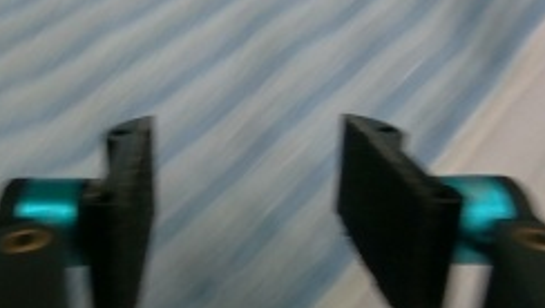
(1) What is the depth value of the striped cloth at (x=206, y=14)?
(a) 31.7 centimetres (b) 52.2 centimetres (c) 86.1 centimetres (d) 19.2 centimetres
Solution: (d) 19.2 centimetres
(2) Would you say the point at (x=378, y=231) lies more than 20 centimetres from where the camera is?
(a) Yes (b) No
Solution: (b) No
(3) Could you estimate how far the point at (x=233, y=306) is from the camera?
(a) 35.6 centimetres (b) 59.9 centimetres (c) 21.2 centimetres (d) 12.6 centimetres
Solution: (d) 12.6 centimetres
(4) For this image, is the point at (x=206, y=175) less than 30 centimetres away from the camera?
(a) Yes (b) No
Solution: (a) Yes
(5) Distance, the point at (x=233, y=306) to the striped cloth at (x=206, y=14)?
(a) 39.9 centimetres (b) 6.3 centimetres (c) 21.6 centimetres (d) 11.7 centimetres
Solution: (d) 11.7 centimetres
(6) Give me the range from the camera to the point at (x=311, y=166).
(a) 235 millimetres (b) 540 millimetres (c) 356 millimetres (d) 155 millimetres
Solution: (d) 155 millimetres
